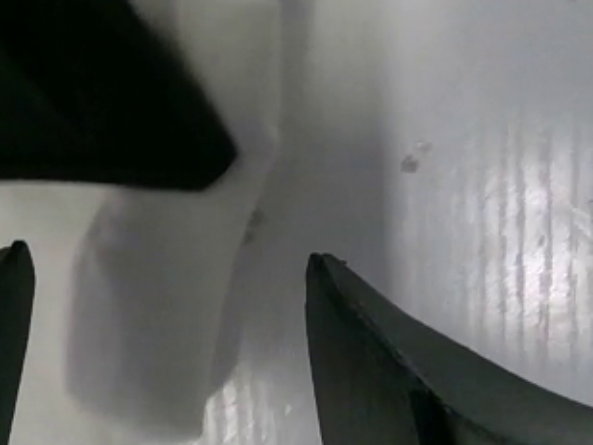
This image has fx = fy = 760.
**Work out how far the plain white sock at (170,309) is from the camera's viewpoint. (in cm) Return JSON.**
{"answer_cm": 18.8}

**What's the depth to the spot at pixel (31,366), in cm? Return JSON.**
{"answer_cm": 19.6}

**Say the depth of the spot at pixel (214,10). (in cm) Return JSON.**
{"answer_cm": 15.7}

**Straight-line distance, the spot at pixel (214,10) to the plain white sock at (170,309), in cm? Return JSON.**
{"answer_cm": 7.5}

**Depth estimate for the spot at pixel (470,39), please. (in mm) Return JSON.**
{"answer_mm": 177}

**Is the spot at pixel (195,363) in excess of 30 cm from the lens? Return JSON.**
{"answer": false}

